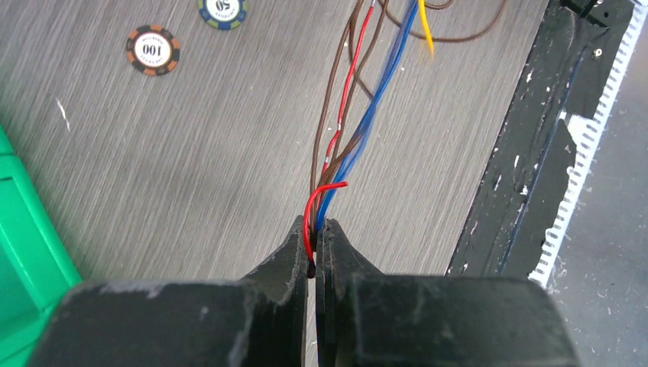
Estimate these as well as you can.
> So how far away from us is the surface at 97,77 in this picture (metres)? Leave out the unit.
0.261
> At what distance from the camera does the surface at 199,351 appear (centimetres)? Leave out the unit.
2.9
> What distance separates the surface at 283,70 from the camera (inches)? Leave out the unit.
11.6
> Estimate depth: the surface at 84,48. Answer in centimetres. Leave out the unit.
25.8
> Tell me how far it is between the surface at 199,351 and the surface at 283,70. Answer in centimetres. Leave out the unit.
29.2
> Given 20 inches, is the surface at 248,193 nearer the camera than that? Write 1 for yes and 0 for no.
1
